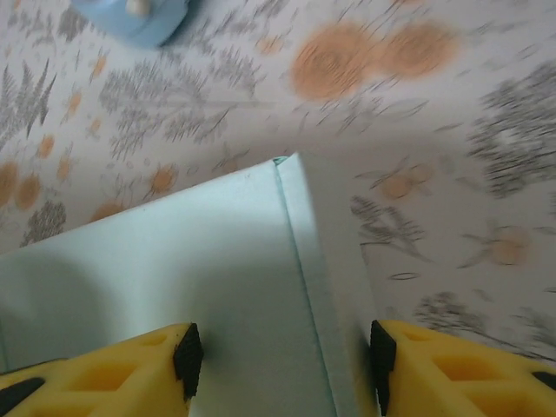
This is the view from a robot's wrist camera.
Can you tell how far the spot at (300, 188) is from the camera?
Roughly 7.9 cm.
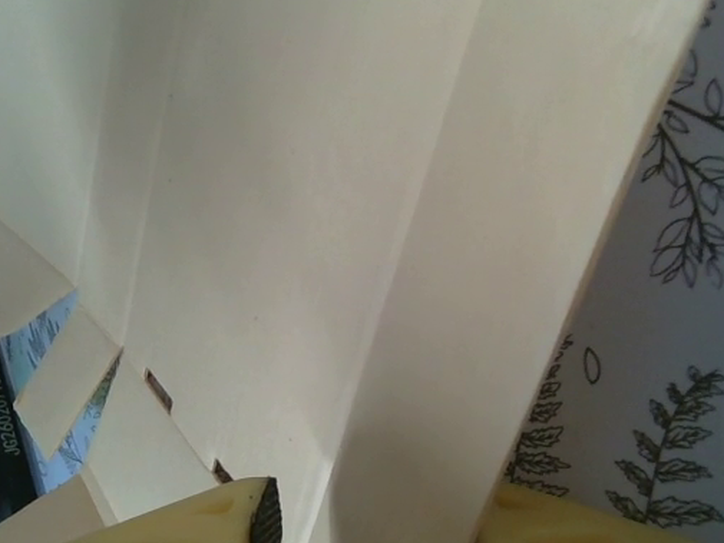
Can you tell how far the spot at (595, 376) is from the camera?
Roughly 8.2 cm.
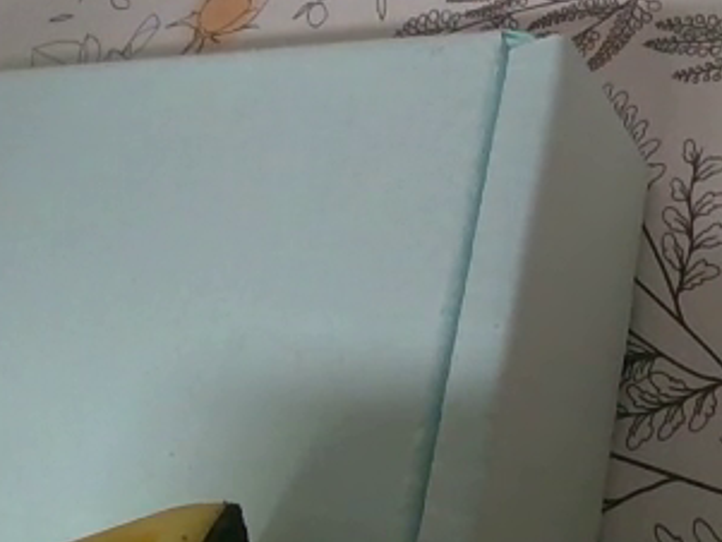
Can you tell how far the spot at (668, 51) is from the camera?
Roughly 13.7 cm.
